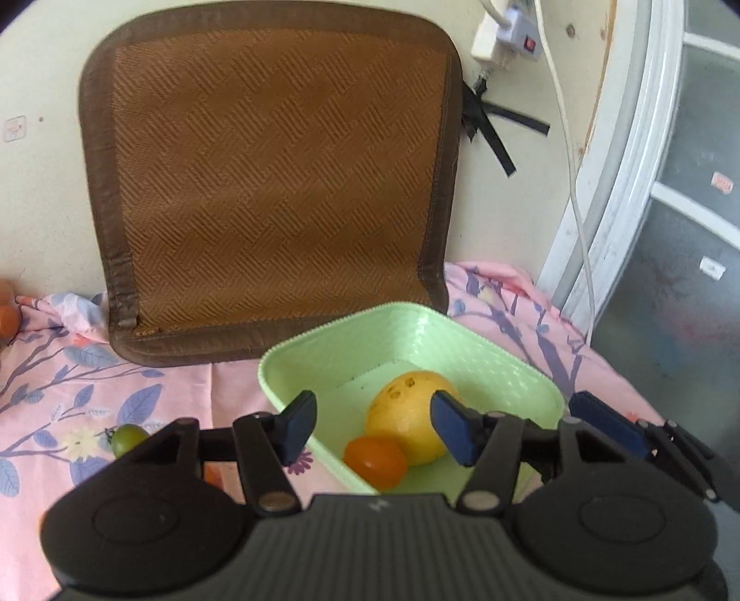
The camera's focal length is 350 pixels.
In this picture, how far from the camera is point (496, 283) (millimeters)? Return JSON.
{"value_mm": 470}
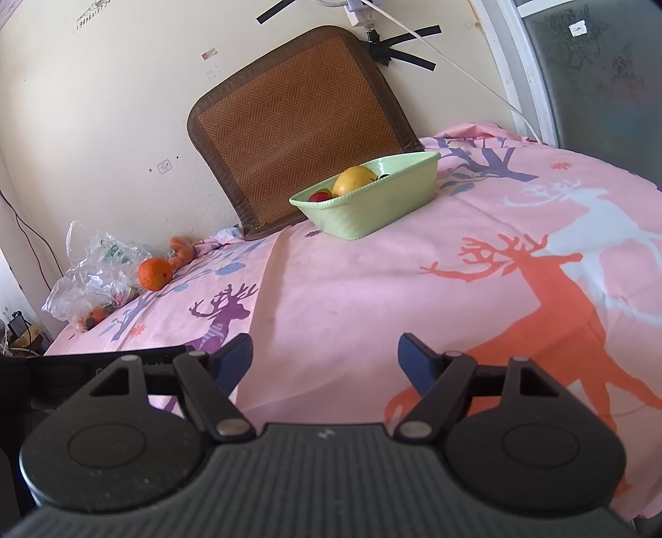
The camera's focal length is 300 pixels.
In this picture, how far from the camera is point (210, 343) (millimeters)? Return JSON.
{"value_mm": 262}
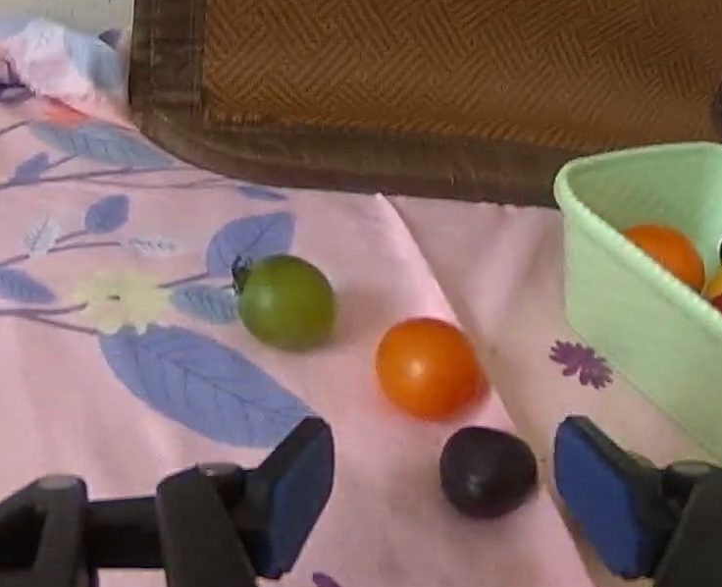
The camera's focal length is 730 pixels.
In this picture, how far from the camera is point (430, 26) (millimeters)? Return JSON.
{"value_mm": 370}
